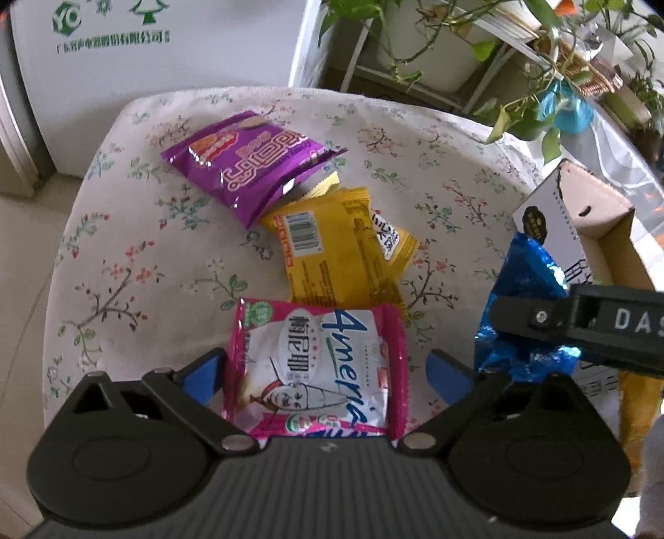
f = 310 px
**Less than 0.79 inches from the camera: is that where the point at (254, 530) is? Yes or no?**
no

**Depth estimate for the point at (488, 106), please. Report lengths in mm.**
Roughly 368 millimetres.

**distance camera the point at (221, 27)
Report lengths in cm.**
It's roughly 22.5 centimetres from the lens.

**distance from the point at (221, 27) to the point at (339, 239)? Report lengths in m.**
It comes to 0.273 metres.

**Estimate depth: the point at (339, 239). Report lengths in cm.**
Estimated at 16.1 centimetres.

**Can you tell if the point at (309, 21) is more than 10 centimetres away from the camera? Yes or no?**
yes

